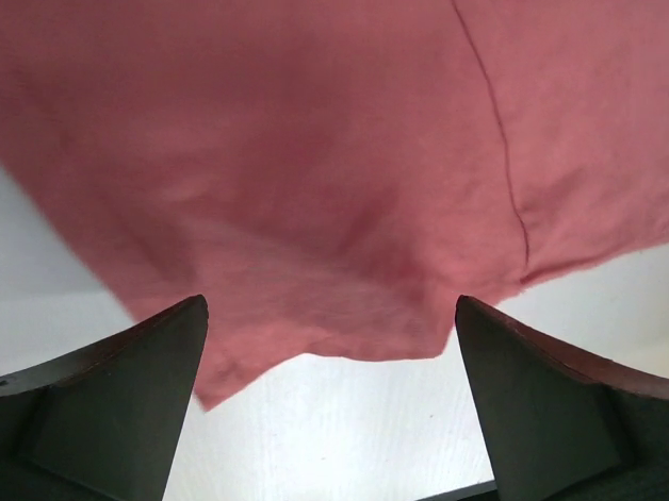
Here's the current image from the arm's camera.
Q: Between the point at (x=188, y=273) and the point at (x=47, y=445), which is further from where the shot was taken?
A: The point at (x=188, y=273).
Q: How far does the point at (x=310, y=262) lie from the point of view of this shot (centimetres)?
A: 16.7 centimeters.
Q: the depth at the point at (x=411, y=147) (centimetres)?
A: 15.2 centimeters.
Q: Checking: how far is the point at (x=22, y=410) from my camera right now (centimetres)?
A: 6.1 centimeters.
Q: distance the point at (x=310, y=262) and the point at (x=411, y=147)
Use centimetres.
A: 5.8 centimeters.
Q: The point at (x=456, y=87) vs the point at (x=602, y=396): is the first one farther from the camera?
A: Yes.
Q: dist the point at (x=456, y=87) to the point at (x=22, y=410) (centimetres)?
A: 14.6 centimeters.
